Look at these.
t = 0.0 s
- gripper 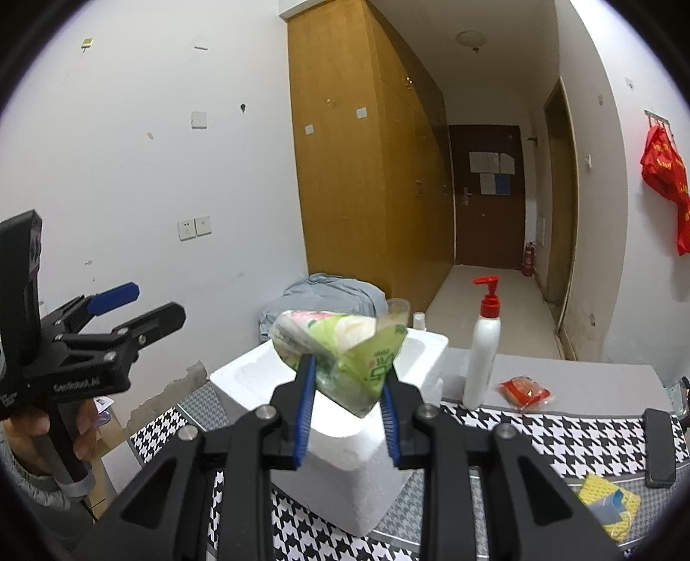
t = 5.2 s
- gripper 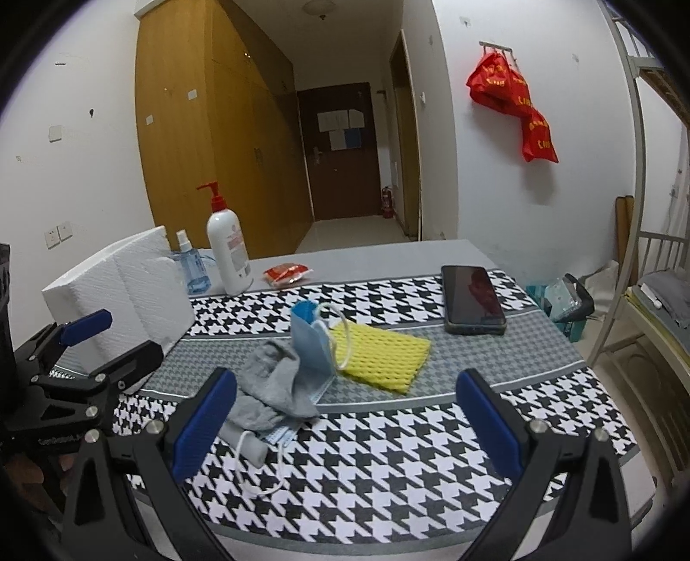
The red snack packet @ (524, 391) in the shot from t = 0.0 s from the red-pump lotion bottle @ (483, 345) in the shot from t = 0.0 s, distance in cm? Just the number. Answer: 13
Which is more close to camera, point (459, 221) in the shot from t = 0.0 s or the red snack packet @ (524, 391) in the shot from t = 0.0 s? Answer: red snack packet @ (524, 391) in the shot from t = 0.0 s
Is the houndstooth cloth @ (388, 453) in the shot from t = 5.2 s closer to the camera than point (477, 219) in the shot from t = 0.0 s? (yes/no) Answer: Yes
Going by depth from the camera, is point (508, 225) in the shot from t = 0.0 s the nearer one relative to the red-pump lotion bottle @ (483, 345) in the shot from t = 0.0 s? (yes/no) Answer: No
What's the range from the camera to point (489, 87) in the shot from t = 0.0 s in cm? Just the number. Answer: 242
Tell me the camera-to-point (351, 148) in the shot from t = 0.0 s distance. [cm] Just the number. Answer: 132
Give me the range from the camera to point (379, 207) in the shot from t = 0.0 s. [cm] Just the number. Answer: 138
